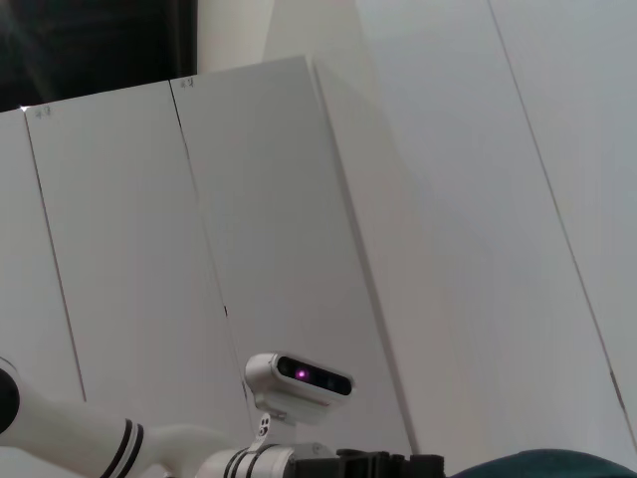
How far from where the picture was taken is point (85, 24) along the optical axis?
386.2 centimetres

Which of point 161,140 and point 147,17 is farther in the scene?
point 147,17

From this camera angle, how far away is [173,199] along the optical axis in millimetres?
1514

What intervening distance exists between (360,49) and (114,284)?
0.800 meters

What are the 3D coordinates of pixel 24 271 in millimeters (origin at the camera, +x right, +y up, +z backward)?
(-719, -72, -1455)

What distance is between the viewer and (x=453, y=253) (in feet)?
3.342

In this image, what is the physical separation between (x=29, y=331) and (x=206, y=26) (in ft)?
6.324

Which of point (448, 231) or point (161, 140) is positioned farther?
point (161, 140)

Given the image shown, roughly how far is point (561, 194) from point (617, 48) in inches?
7.32

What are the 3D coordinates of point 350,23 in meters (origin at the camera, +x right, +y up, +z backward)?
(0.052, 0.444, -1.235)

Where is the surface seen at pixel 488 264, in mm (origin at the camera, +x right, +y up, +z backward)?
(248, -35, -919)

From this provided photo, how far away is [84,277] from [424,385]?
33.20 inches

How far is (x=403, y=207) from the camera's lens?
3.911ft

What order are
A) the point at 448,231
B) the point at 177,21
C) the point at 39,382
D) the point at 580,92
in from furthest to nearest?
the point at 177,21, the point at 39,382, the point at 448,231, the point at 580,92

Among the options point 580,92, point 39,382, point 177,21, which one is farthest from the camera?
point 177,21

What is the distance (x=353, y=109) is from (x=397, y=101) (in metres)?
0.282

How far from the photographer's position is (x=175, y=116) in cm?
155.0

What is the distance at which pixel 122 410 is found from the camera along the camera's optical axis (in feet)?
4.665

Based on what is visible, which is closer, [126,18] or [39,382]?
[39,382]

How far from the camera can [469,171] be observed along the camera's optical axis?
906mm

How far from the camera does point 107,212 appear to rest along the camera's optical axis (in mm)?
1495

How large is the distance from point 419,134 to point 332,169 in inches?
21.55

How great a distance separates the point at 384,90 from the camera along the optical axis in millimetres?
1118
